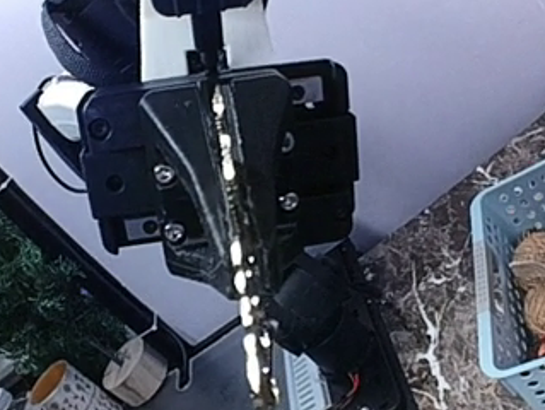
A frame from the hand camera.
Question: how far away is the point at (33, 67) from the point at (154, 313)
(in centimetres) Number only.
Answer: 37.6

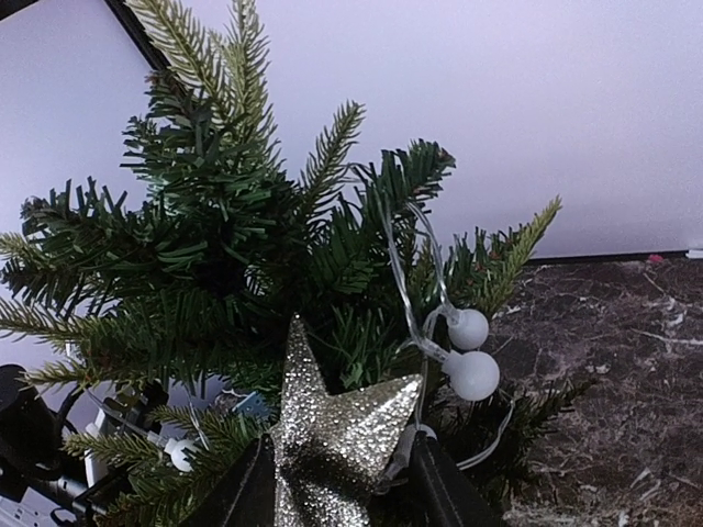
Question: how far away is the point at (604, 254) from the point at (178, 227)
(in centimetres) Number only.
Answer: 54.2

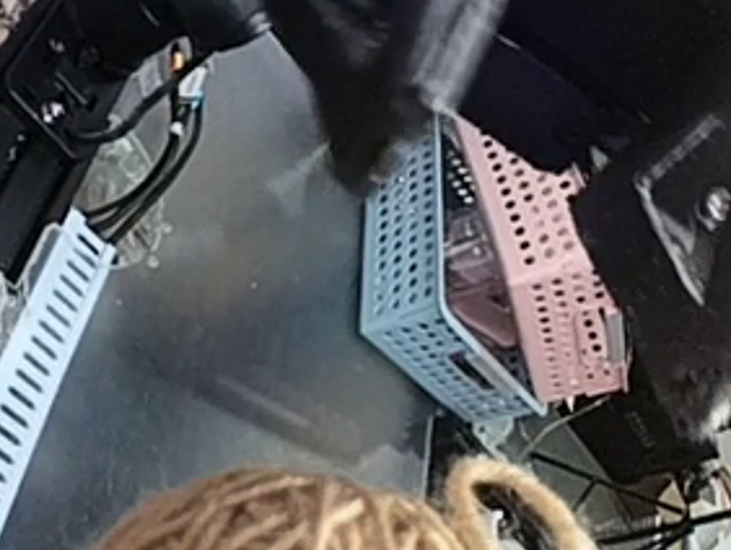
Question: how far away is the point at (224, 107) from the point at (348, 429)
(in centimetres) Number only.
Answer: 26.3

